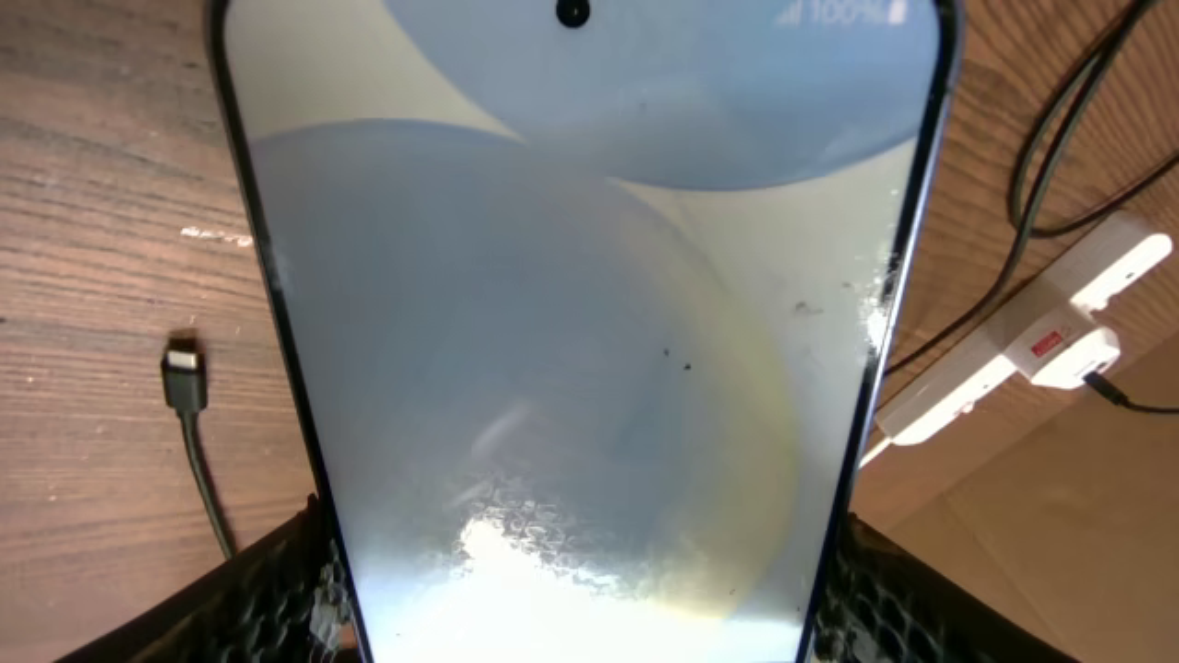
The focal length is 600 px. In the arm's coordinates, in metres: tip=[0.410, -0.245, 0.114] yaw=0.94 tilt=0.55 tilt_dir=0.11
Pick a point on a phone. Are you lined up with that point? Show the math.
Phone: pixel (583, 190)
Spot straight below the gripper: (584, 544)
Error right in the image ≈ 0.006 m
Error up in the image ≈ 0.055 m
Image right, in the arm's axes = (cos(yaw), sin(yaw)) = (cos(0.94), sin(0.94)) = (0.590, 0.808)
Image up, in the arm's axes = (-sin(yaw), cos(yaw)) = (-0.808, 0.590)
Move = error right · image right + error up · image up = 0.006 · (0.590, 0.808) + 0.055 · (-0.808, 0.590) = (-0.041, 0.037) m
New position = tip + move = (0.410, -0.245) + (-0.041, 0.037) = (0.369, -0.208) m
Length of the move = √((-0.041)² + 0.037²) = 0.055 m
Lined up (within 0.02 m)? 0.055 ≥ 0.02, so no
